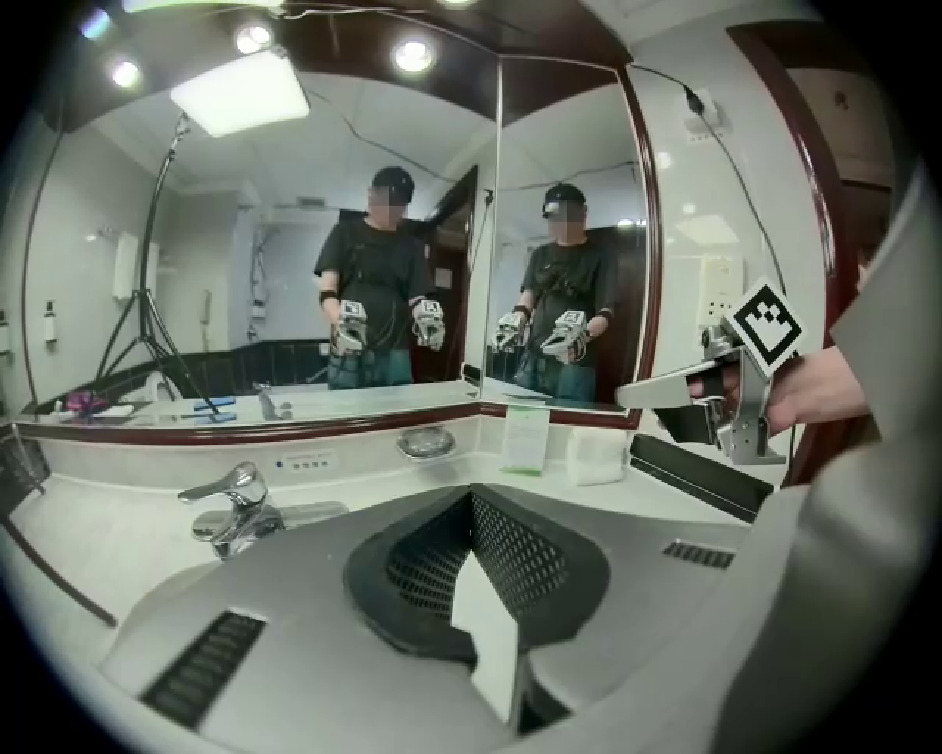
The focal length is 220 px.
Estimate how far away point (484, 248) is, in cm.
90.2
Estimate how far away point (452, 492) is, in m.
0.10
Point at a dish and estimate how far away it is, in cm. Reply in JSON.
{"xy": [427, 441], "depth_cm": 41.5}
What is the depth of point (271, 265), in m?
1.62
